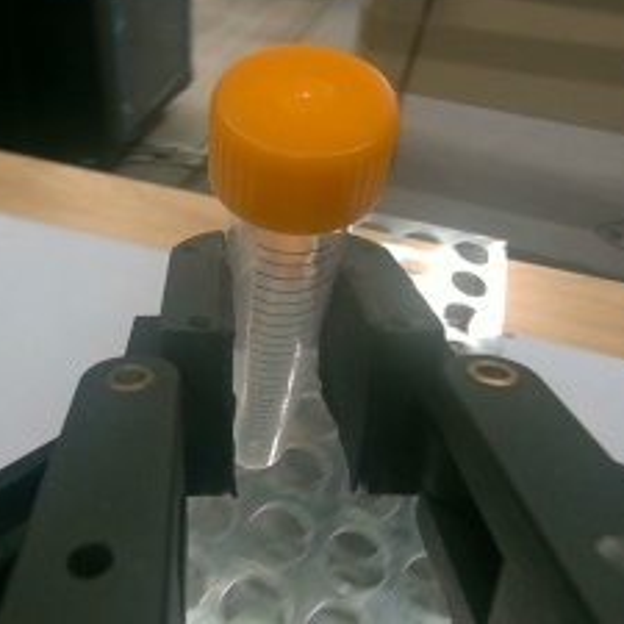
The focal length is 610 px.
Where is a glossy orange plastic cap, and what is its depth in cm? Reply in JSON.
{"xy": [303, 115], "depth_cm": 5.7}
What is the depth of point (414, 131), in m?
2.050
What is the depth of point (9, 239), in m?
0.402
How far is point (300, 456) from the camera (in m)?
0.204
